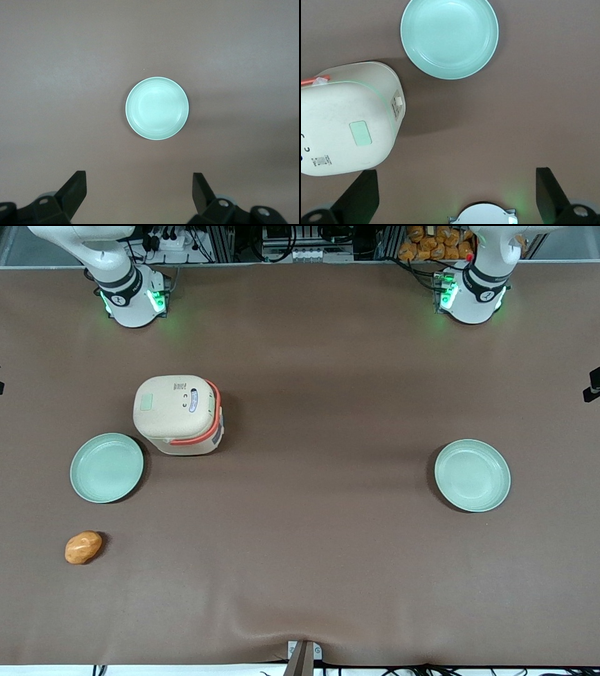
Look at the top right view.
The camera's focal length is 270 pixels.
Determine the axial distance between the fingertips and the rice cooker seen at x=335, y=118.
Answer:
0.259 metres
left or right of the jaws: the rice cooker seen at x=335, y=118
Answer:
left
